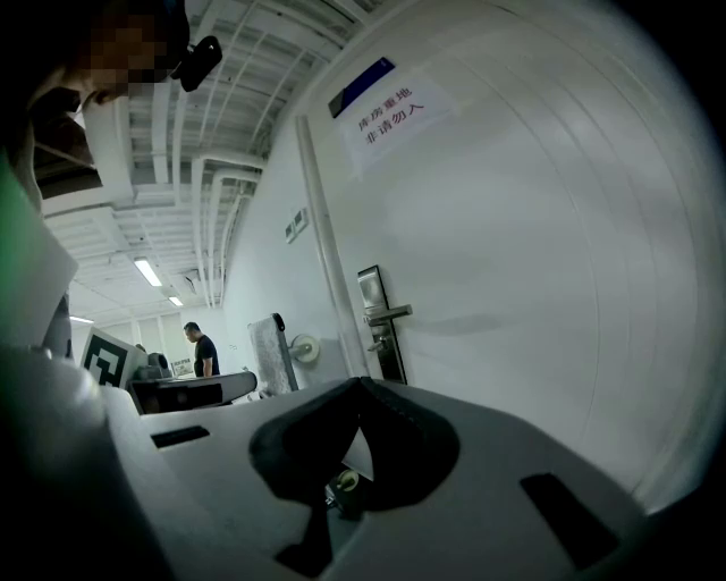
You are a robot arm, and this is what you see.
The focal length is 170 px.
- How far does the camera sit from the surface at (205, 271)? Roughly is fine.
- It's about 212 centimetres away.
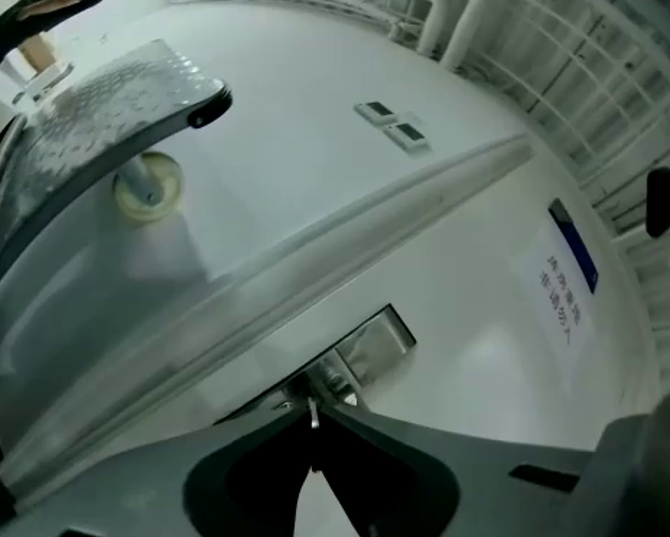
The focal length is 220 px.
- How far does the camera sit from the surface at (228, 230)? Roughly is fine.
- It's about 33 centimetres away.
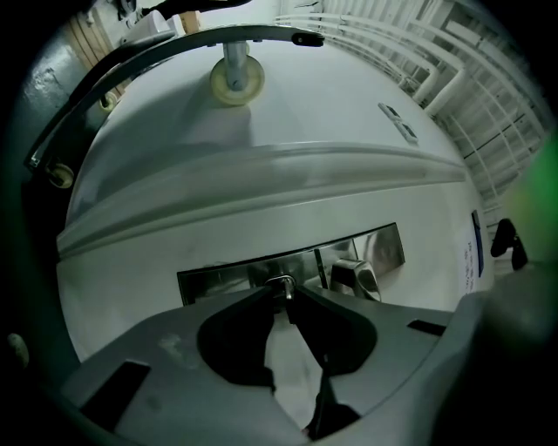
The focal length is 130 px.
- How far does the camera sit from the surface at (399, 205)? Roughly is fine.
- It's about 19 centimetres away.
